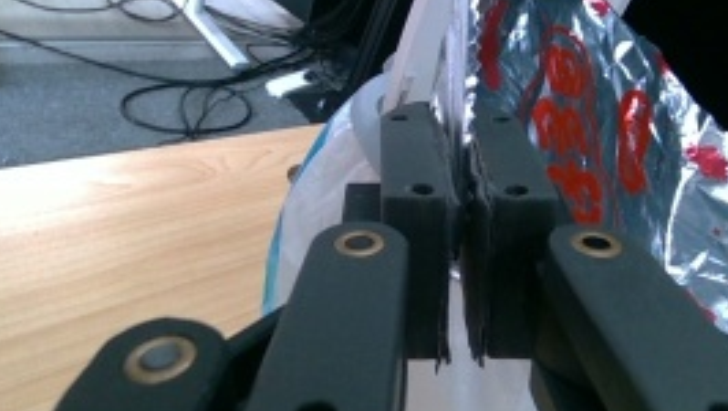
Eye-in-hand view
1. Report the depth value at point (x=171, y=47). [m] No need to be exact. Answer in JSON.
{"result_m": 1.9}
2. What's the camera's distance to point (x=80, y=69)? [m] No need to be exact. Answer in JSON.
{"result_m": 1.7}
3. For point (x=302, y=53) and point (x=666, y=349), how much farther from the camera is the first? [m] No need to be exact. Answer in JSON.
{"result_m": 2.1}
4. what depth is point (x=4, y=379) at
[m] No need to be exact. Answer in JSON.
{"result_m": 0.4}
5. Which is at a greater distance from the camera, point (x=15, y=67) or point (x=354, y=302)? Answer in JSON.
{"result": "point (x=15, y=67)"}
